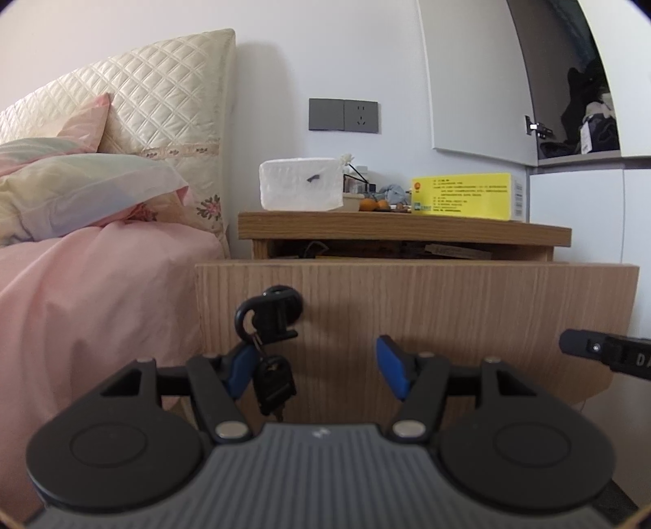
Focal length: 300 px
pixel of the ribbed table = not in the image
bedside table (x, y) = column 406, row 232
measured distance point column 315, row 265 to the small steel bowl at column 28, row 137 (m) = small steel bowl not visible
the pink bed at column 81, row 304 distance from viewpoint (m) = 0.164
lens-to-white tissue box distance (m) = 0.308
